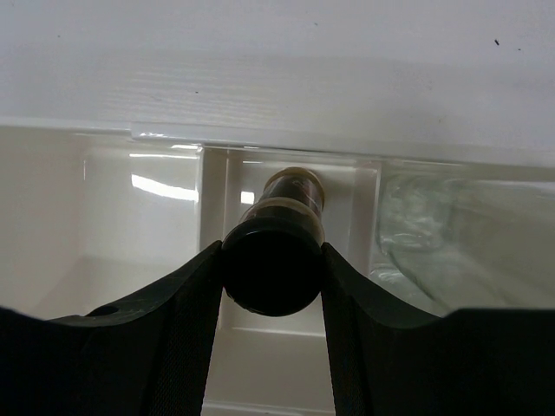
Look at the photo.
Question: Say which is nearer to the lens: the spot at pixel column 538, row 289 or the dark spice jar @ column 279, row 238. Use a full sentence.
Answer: Weighing the spot at pixel column 538, row 289 against the dark spice jar @ column 279, row 238 for camera distance, the nearer is the dark spice jar @ column 279, row 238.

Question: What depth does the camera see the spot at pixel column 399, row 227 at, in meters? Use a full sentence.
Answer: The z-distance from the camera to the spot at pixel column 399, row 227 is 0.228 meters.

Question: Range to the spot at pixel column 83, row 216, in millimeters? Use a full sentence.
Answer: The camera sees the spot at pixel column 83, row 216 at a depth of 240 millimeters.

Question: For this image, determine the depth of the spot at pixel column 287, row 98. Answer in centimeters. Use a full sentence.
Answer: In this image, the depth of the spot at pixel column 287, row 98 is roughly 22.7 centimeters.

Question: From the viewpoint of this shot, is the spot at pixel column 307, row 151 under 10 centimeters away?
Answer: no

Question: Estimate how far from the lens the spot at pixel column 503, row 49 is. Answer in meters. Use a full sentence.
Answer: The range from the camera to the spot at pixel column 503, row 49 is 0.216 meters.

